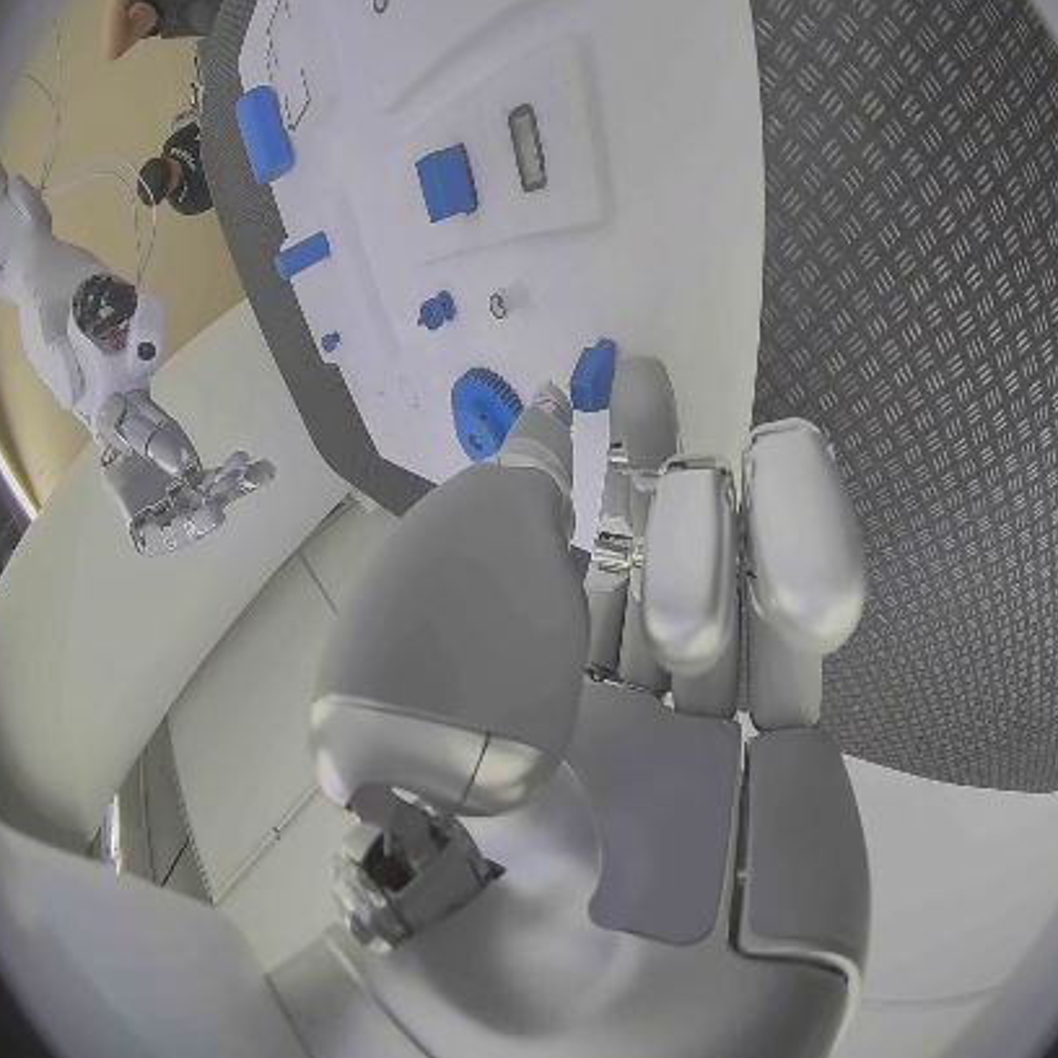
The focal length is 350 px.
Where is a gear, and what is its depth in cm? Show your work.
Position in the image: (486, 408)
Edges: (462, 441), (501, 377)
Apparent size = sqrt((501 - 462)^2 + (441 - 377)^2) = 75 px
Actual size: about 4.4 cm
Depth = focal length * actual size / apparent size = 350 * 4.4 / 75 = 20.5 cm
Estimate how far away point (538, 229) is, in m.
0.122
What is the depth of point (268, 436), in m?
1.142
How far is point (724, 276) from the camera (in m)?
0.099
